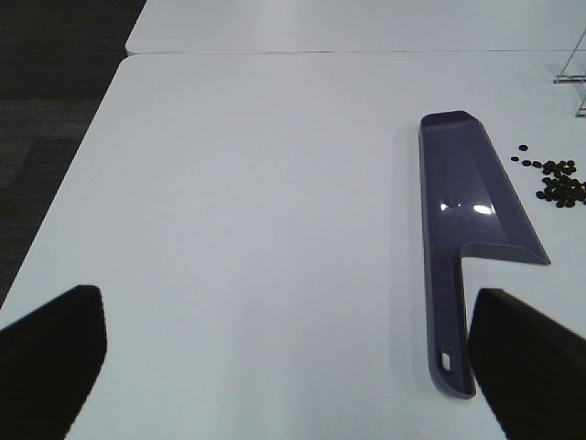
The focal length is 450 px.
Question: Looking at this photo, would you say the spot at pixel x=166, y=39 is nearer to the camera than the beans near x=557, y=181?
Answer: no

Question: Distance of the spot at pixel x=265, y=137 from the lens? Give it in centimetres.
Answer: about 55.5 cm

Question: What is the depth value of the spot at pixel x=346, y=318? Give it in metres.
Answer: about 0.393 m

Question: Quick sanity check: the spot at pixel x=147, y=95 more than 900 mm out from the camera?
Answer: no

